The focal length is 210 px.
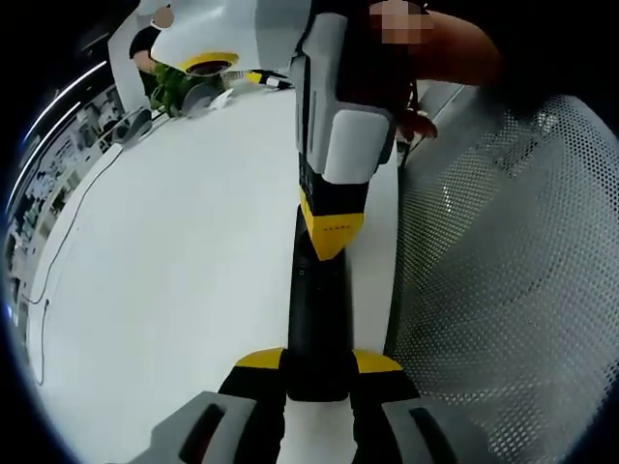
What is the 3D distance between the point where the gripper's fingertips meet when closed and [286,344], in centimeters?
2.5

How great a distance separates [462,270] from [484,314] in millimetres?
35

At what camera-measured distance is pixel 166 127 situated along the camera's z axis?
375 mm

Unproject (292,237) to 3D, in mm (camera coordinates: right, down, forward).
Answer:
(-22, -8, 169)

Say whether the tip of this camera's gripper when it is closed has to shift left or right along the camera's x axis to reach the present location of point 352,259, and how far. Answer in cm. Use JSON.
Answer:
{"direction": "right", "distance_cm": 2.8}

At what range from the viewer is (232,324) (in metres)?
0.131

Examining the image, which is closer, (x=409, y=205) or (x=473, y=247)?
(x=473, y=247)

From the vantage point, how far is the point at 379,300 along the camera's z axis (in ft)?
0.460

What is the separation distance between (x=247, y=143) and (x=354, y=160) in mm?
248

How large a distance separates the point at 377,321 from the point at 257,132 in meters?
0.302

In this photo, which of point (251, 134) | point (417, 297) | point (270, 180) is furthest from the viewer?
point (251, 134)

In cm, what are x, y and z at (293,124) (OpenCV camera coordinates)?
(-4.2, -19.6, 28.4)

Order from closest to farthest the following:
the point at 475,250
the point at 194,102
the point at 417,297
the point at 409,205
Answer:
the point at 475,250 → the point at 417,297 → the point at 409,205 → the point at 194,102

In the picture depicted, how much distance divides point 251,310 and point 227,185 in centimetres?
14.6

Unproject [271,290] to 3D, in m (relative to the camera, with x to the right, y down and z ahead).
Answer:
(-0.035, 0.032, 0.145)

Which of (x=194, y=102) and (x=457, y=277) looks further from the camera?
(x=194, y=102)

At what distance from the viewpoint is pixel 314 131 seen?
0.225 ft

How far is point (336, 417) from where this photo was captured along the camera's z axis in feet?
0.319

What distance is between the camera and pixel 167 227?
0.586ft

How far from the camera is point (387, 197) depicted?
0.629 ft

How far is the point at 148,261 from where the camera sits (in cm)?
15.7

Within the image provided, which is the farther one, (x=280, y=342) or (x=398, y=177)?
(x=398, y=177)

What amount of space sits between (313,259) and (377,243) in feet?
0.184

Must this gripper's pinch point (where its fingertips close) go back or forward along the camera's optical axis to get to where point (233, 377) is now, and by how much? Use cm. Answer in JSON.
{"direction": "back", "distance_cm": 5.3}

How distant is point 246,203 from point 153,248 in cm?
11.7

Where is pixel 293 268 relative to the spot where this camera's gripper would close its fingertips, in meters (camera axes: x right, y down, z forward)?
(-0.016, -0.035, 0.023)

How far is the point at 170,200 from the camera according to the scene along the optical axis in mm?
201
